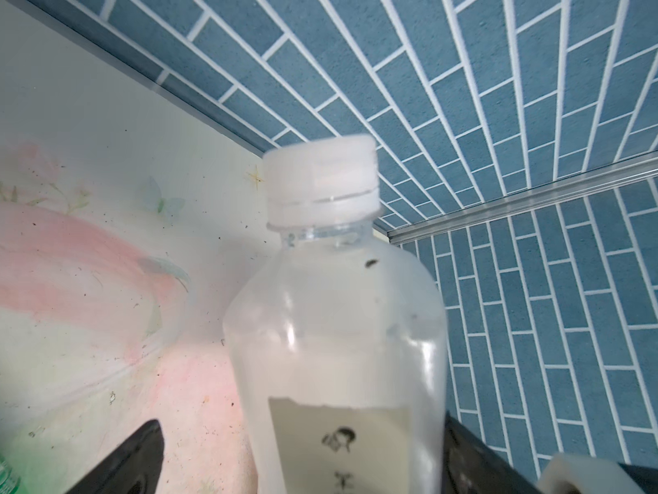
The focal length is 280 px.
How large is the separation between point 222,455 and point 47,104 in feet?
1.088

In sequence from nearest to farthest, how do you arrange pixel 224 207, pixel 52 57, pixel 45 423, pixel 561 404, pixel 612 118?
pixel 45 423
pixel 52 57
pixel 224 207
pixel 612 118
pixel 561 404

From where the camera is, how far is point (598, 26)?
0.331 meters

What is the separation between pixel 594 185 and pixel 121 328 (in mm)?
799

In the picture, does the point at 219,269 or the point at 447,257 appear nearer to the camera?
the point at 219,269

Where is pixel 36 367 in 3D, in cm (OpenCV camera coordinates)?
(-20.2, 7.7, 16.3)

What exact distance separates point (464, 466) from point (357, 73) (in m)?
0.356

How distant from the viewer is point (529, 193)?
0.656 metres

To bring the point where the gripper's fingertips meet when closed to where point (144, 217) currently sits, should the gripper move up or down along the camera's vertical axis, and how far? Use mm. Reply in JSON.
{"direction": "up", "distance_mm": 85}

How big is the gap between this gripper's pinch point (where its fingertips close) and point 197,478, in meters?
0.230

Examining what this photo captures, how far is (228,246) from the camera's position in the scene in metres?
0.322

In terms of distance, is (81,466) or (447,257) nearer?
(81,466)

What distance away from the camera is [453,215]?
0.734m

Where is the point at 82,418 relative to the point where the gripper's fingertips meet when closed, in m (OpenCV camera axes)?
(-0.171, 0.059, 0.086)

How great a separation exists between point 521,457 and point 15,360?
2.610ft

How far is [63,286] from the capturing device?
186mm

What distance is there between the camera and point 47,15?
23.6cm

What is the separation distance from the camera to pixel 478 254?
2.317 ft

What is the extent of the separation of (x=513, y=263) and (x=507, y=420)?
31.0 centimetres

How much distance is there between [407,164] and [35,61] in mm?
482

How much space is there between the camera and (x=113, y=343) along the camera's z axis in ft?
0.668

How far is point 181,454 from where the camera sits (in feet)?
0.737

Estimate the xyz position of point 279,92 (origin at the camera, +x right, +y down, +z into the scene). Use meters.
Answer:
(-0.064, -0.175, 0.349)

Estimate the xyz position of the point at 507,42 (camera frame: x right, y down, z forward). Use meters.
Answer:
(0.182, -0.197, 0.330)

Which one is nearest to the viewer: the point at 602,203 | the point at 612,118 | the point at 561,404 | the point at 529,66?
the point at 529,66

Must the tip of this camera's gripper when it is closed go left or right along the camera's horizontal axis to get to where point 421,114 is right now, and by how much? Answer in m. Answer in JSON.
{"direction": "right", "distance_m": 0.135}

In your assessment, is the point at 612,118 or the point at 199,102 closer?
the point at 199,102
